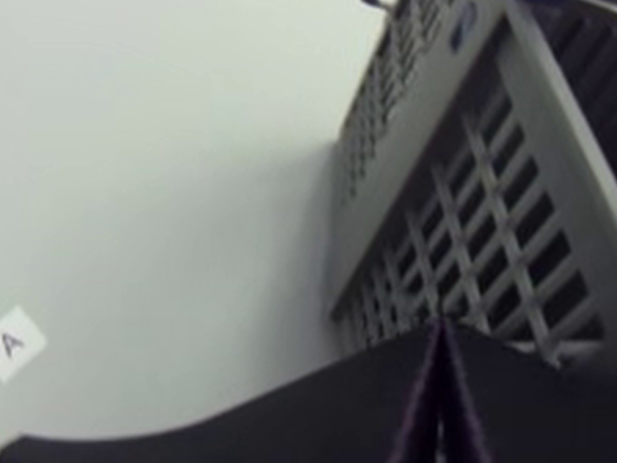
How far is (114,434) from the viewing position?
0.502 feet

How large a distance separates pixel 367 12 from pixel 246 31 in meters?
0.067

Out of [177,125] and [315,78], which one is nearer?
[177,125]

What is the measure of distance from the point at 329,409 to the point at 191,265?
0.414ft

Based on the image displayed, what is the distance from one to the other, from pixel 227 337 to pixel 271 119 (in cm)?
8.9

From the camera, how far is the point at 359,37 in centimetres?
27.4

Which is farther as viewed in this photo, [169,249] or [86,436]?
[169,249]

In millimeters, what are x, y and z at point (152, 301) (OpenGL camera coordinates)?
(-46, -20, -178)

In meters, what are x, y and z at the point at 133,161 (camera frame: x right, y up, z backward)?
(-0.059, 0.023, -0.204)

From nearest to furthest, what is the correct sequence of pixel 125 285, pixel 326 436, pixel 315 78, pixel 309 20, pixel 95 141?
pixel 326 436 < pixel 125 285 < pixel 95 141 < pixel 315 78 < pixel 309 20

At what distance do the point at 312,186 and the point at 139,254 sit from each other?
66mm

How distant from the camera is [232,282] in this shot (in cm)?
18.8

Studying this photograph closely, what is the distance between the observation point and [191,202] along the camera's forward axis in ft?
0.659

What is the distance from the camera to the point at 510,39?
0.345 feet

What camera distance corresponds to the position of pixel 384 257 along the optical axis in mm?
157

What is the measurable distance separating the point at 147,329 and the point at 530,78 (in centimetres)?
12.4

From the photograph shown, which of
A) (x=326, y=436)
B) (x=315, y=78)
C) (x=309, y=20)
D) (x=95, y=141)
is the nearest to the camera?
(x=326, y=436)

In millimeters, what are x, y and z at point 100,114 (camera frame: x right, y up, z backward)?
(-75, 40, -211)

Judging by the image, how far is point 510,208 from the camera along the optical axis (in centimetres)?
10.5

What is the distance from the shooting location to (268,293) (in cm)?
18.9

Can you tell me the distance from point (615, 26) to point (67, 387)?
16.3cm

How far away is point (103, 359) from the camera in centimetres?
16.4

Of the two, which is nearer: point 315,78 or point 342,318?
point 342,318
